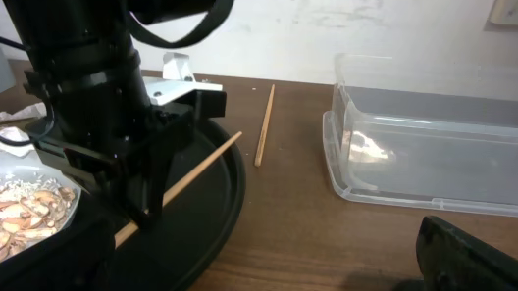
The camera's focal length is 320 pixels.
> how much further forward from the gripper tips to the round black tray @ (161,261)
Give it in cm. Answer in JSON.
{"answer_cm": 12.1}
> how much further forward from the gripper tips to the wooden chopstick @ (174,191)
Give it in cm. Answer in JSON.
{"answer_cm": 18.9}
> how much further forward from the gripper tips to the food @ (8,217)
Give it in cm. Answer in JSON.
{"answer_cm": 15.0}
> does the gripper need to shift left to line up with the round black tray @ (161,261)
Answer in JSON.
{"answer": true}
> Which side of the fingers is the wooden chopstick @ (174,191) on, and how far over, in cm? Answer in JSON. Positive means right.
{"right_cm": -9.3}
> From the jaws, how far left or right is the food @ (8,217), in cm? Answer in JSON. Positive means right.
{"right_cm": -23.6}
